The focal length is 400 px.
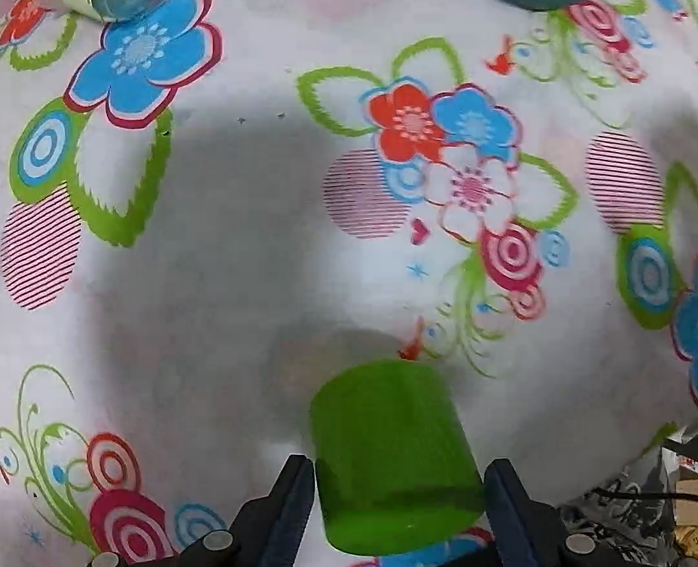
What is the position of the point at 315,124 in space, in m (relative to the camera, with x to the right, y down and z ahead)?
(-0.015, -0.067, 0.157)

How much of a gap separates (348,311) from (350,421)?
5.1 cm

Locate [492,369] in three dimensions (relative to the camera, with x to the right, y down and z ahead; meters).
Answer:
(0.059, 0.034, 0.154)

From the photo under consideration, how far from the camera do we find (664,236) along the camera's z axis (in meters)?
0.165

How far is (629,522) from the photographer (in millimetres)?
208

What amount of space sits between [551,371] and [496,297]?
43 mm

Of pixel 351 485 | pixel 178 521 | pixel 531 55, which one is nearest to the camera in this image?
pixel 351 485

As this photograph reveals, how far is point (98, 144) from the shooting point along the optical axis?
15.2 centimetres

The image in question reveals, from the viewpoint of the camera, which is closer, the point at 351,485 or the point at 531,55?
the point at 351,485

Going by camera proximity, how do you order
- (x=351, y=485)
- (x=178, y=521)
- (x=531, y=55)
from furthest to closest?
1. (x=531, y=55)
2. (x=178, y=521)
3. (x=351, y=485)

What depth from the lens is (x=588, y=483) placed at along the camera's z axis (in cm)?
15.3

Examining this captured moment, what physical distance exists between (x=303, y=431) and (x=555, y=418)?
111 millimetres

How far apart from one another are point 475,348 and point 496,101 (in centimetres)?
11.4

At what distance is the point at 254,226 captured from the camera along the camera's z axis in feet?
0.502

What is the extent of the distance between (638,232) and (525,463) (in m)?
0.131

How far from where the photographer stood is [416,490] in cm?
9.2

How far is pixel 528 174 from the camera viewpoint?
162 mm

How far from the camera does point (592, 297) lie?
0.159 meters

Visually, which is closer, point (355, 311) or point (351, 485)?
point (351, 485)

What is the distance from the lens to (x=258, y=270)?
5.98 inches

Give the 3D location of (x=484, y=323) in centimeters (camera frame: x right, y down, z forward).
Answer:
(5.5, 1.6, 15.5)

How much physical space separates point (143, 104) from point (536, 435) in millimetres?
235

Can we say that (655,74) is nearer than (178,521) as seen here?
No
